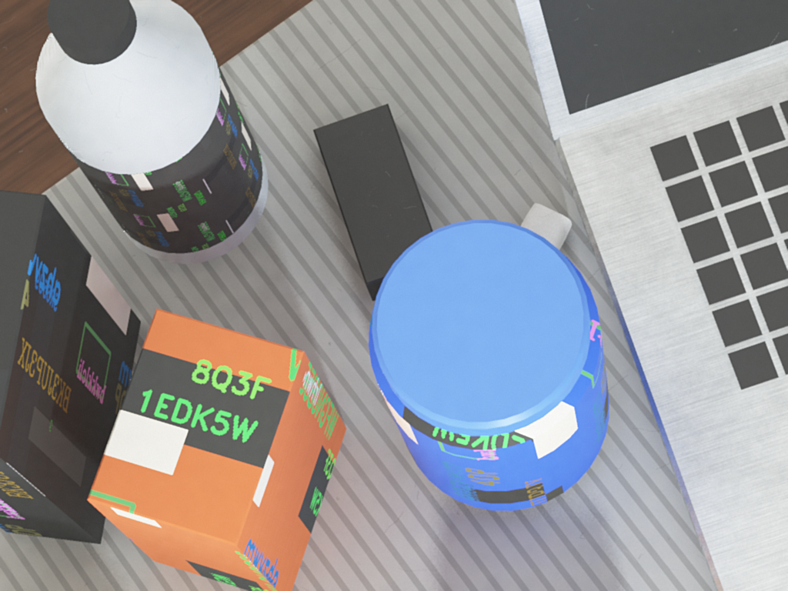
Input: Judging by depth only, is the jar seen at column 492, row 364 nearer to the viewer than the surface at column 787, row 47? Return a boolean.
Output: True
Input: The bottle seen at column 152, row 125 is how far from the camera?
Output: Approx. 93.3 cm.
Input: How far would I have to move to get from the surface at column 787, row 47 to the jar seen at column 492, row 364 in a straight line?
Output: Approx. 23.5 cm.
